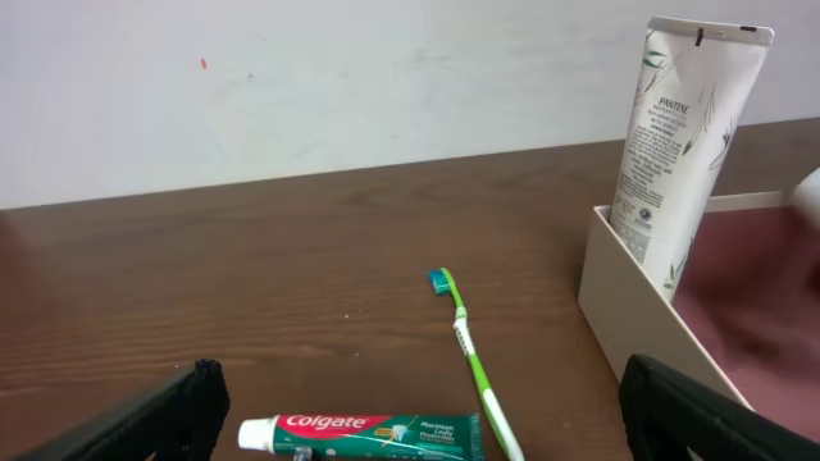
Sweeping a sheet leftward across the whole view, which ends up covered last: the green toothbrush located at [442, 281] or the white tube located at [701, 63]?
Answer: the green toothbrush
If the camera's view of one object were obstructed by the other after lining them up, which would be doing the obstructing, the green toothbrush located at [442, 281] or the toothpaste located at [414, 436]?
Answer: the toothpaste
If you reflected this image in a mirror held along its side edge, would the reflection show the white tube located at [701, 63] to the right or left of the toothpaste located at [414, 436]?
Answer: left
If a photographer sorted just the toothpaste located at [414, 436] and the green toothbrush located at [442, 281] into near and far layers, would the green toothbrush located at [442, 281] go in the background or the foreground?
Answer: the background
